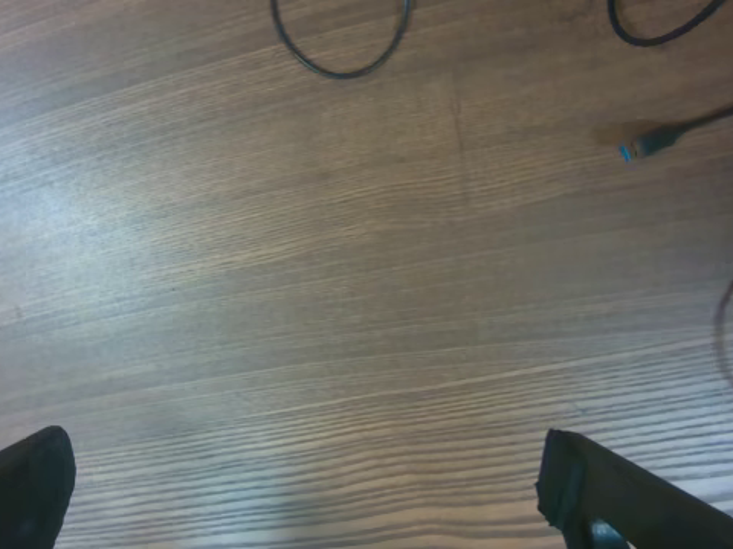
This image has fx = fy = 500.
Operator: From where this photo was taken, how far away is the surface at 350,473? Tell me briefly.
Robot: About 40.1 cm.
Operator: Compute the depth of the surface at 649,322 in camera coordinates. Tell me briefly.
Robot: Its depth is about 37.4 cm.
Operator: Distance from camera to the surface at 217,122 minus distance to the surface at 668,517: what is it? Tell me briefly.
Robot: By about 29.1 cm.
